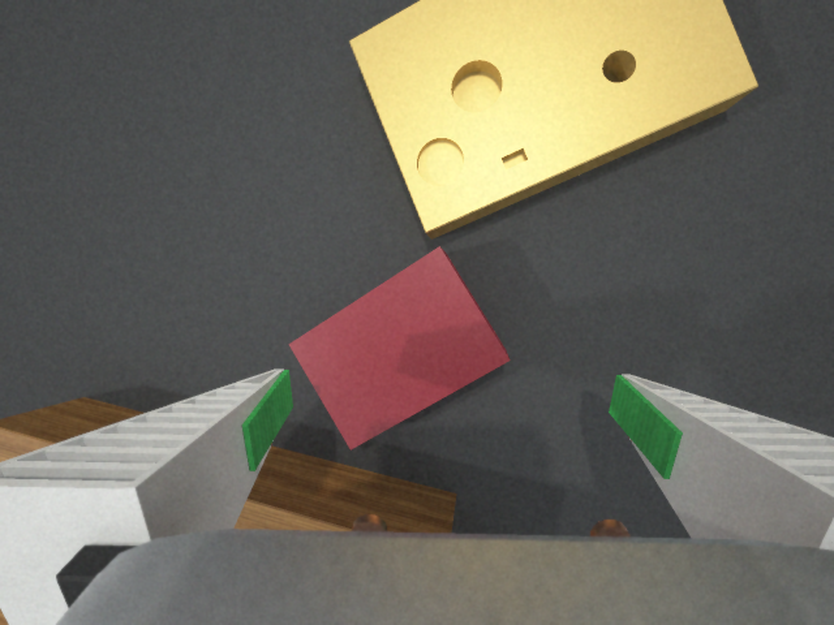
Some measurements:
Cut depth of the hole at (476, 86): 0.7 centimeters
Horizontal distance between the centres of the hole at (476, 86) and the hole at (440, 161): 3.1 centimeters
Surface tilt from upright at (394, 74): 90 degrees
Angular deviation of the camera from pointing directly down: 11 degrees
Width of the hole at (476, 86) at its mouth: 2.0 centimeters
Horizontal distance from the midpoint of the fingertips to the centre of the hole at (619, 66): 12.9 centimeters
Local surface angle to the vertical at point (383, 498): 0 degrees
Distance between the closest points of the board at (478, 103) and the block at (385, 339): 0.8 centimeters
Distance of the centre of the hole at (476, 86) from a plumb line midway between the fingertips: 11.3 centimeters
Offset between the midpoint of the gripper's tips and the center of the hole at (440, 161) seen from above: 8.5 centimeters
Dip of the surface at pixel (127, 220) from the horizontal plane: 0 degrees
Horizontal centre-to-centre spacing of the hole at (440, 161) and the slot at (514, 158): 2.9 centimeters
